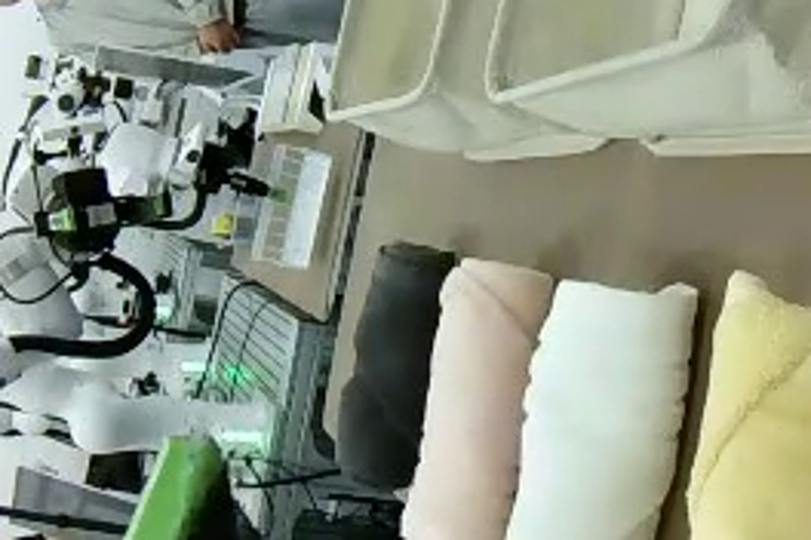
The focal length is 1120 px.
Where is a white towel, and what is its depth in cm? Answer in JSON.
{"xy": [612, 360], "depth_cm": 57.4}
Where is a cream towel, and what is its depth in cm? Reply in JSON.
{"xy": [489, 302], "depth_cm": 73.1}
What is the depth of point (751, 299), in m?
0.465
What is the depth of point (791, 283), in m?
0.546
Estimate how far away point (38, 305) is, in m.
1.174
